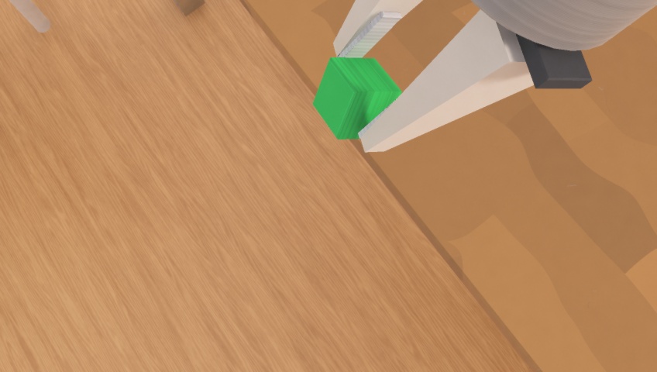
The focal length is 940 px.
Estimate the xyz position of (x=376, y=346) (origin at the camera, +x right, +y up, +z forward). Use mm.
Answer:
(72, -239, 1399)

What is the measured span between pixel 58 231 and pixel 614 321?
1.15 meters

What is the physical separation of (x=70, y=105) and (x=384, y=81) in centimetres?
137.3

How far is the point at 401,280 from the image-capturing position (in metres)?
1.43

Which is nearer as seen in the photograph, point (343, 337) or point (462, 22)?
point (462, 22)

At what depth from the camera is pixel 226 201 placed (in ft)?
5.00

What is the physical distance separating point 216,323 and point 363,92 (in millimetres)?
1154

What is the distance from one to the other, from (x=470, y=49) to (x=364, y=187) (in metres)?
1.21

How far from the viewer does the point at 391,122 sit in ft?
1.09

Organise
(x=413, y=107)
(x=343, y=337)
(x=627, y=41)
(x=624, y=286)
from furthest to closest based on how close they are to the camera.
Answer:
(x=343, y=337) > (x=627, y=41) > (x=624, y=286) > (x=413, y=107)

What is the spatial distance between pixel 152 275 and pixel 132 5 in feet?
1.66

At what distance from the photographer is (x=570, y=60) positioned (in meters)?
0.27

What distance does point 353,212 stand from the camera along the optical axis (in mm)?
1479

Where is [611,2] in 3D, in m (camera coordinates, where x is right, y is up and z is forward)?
(0.074, 0.048, 0.246)

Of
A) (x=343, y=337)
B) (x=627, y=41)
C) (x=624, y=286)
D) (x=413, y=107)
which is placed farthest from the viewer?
(x=343, y=337)

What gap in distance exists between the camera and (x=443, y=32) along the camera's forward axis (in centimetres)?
68.7

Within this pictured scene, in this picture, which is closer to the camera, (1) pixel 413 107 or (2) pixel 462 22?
(1) pixel 413 107

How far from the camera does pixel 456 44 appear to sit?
0.955 feet

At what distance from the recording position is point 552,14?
25.1 centimetres

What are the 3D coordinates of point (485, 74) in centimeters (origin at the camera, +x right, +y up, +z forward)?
(4.7, 3.3, 27.9)

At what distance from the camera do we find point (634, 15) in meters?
0.26

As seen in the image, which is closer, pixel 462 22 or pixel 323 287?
pixel 462 22

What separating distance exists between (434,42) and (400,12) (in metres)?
0.35
